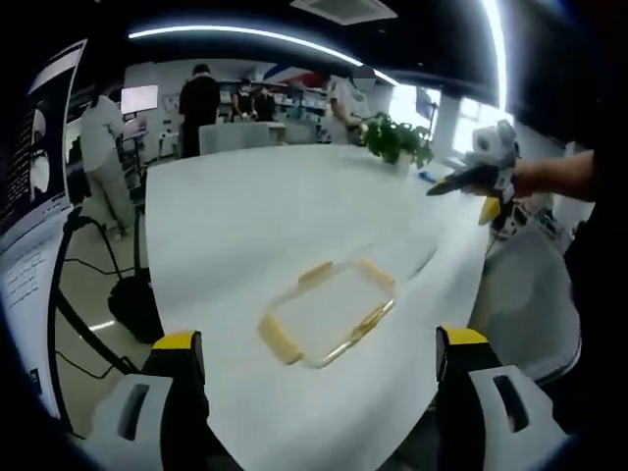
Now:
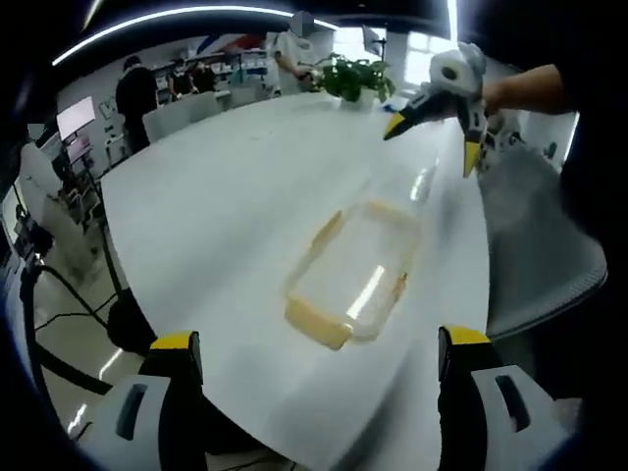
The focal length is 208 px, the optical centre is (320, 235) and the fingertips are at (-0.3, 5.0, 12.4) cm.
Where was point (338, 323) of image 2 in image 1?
[296, 346]
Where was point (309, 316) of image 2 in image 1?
[276, 334]
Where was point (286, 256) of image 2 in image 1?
[276, 285]
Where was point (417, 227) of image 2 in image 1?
[396, 292]
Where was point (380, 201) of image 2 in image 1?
[373, 263]
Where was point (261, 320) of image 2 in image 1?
[239, 325]
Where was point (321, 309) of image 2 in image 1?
[287, 331]
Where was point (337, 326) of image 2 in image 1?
[294, 347]
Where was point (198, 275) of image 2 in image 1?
[205, 279]
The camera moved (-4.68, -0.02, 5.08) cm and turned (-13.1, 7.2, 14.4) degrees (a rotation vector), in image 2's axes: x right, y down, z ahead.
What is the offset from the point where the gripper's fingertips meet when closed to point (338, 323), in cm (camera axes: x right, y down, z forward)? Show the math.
Same point in image 1: (296, 346)
Lens distortion: large, but it mostly cancels out here
With the camera's turn undone = (296, 346) rotated by (13.1, -7.2, -14.4) degrees = (293, 297)
Disparity in x = 293 - 338 = -45 px
Pixels from centre = 293 - 320 = -27 px
Depth = (focal length × move right - pixels from centre × move ahead) / disparity = (208 × (-4.68) - (-27) × 5.08) / (-45) = (-973.44 - (-137.16)) / (-45) = -836.28 / (-45) = 18.6 cm
Right of the camera ≈ 1.7 cm
Down from the camera ≈ 8.4 cm
Offset = (right, down, depth) - fingertips = (1.7, 8.4, 18.6) - (-0.3, 5.0, 12.4) = (2.0, 3.4, 6.2) cm
Is that point where the fingertips would close? no
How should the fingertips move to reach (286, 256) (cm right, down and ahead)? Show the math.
Same point in image 1: (276, 285)
Lens distortion: small
With the camera's turn undone = (276, 285) rotated by (13.1, -7.2, -14.4) degrees = (258, 250)
Disparity in x = 258 - 286 = -28 px
Pixels from centre = 258 - 320 = -62 px
Depth = (focal length × move right - pixels from centre × move ahead) / disparity = (208 × (-4.68) - (-62) × 5.08) / (-28) = (-973.44 - (-314.96)) / (-28) = -658.48 / (-28) = 23.5 cm
Right of the camera = (x - centre x) × depth / focal length = (286 - 320) × 23.5 / 208 = -3.8 cm
Down from the camera = (y - centre y) × depth / focal length = (256 - 235) × 23.5 / 208 = 2.4 cm
Offset = (right, down, depth) - fingertips = (-3.8, 2.4, 23.5) - (-0.3, 5.0, 12.4) = (-3.5, -2.6, 11.1) cm
Is that point where the fingertips would close? no
